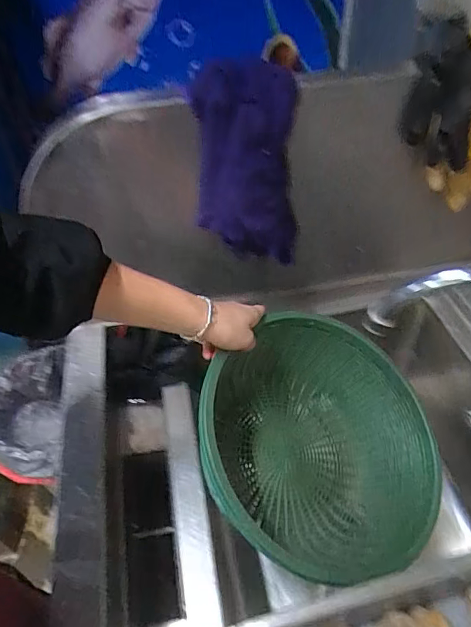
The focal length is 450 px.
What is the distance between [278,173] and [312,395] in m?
0.314

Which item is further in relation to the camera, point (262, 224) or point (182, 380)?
point (182, 380)

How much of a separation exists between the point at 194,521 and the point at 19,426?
2.618ft

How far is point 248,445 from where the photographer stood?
23.24 inches

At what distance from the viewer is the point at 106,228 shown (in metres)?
0.562

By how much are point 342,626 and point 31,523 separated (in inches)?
45.55

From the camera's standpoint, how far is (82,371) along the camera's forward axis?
610 mm

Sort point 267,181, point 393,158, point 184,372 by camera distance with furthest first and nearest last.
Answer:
point 184,372
point 393,158
point 267,181

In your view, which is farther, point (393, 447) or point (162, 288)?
point (393, 447)

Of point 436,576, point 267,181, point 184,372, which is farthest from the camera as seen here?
point 184,372

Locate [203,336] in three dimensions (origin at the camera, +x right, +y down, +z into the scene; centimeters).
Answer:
(-3.3, 2.4, 46.8)

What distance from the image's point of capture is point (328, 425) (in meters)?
0.643

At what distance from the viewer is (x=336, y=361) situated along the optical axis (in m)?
0.616

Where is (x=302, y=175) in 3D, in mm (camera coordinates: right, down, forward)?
(85, -173, 562)

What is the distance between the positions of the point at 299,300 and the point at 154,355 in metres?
0.236

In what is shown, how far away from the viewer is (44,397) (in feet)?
4.041

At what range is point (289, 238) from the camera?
1.758ft

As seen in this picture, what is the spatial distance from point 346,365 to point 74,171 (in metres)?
0.421

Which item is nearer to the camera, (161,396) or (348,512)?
(348,512)

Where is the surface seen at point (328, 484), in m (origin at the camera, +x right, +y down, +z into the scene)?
(0.124, 0.229, 0.596)

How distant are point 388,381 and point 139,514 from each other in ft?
1.196

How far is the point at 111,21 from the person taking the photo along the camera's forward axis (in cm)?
172.2

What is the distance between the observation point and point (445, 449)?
0.839 m
